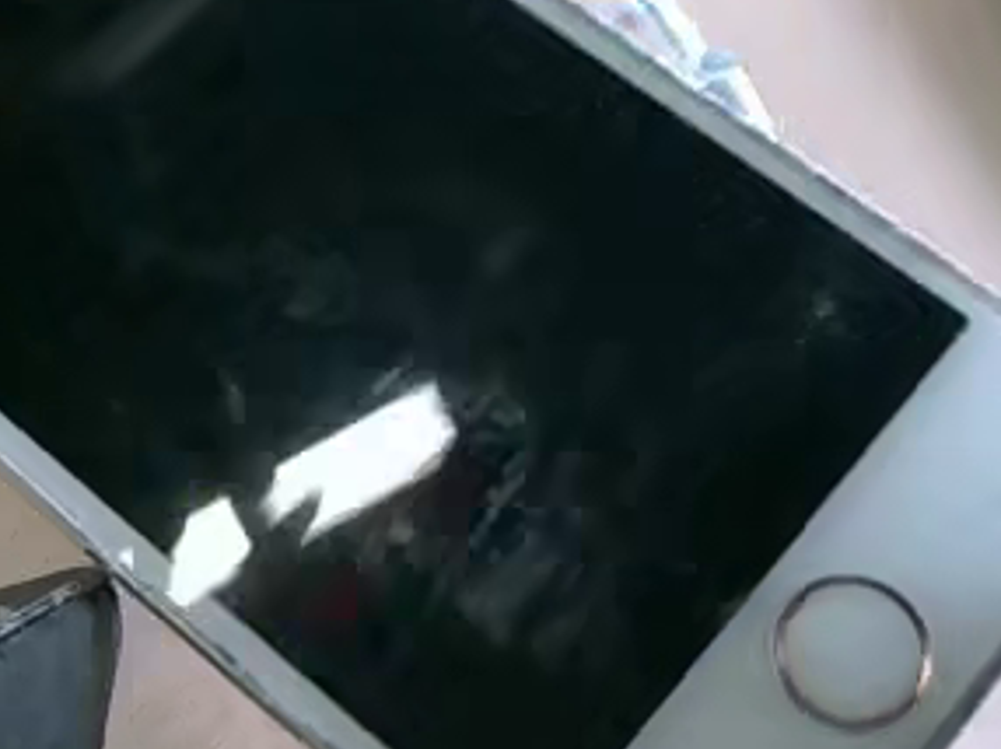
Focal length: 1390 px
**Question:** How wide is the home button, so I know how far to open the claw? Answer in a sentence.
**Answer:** It's about 10 millimetres across.

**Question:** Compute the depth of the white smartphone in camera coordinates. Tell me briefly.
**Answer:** Estimated at 98 millimetres.

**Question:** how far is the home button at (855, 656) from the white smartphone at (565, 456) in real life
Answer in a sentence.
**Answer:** I get 24 millimetres.

